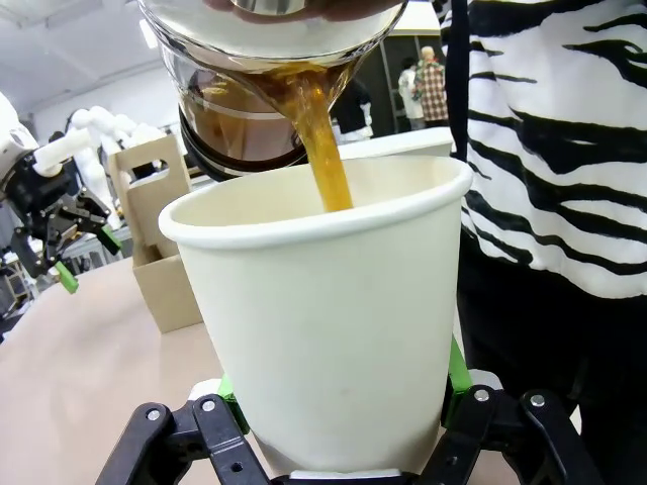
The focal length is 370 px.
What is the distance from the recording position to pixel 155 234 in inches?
18.88

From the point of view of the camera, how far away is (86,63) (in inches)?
142.34

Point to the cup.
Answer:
(325, 304)

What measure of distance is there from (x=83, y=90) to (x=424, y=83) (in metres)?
5.395

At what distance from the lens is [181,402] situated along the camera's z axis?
0.294m

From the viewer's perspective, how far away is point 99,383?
0.333 meters

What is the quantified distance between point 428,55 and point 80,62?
4.395m

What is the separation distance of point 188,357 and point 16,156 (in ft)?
1.035

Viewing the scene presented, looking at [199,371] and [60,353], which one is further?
[60,353]

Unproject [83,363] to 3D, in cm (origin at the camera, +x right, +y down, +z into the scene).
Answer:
(-30.0, 14.0, 37.7)

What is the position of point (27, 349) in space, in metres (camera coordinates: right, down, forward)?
(-0.466, 0.155, 0.430)

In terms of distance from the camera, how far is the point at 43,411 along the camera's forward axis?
0.289 m

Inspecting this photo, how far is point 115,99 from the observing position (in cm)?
512.8

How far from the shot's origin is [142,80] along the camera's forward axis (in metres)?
5.178

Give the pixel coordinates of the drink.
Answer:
(329, 152)

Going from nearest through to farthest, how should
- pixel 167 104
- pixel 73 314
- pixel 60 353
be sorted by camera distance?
pixel 60 353, pixel 73 314, pixel 167 104

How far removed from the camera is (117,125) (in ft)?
6.917

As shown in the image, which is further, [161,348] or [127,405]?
[161,348]

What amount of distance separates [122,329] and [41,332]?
0.670 feet
